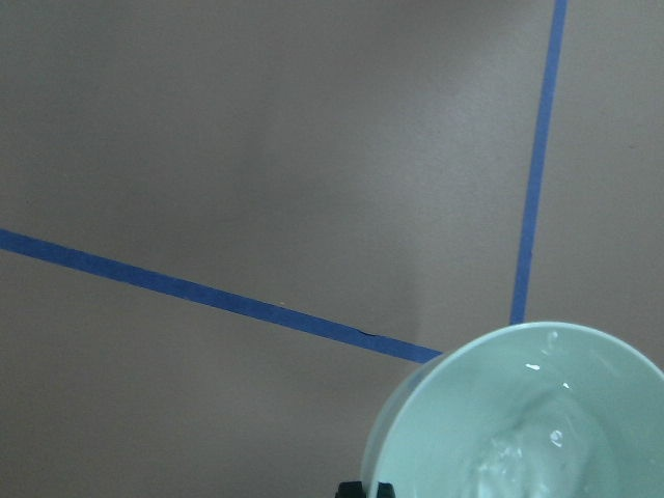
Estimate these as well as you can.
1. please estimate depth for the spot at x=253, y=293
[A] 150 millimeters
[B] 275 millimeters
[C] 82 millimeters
B
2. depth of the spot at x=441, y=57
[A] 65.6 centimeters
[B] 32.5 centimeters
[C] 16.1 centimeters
B
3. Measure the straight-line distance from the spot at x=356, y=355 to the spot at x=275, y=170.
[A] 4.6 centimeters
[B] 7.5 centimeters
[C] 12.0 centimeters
C
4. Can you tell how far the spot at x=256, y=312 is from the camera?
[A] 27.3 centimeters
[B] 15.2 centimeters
A
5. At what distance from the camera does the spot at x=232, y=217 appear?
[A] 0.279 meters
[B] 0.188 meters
A
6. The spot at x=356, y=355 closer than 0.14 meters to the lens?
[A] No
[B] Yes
A
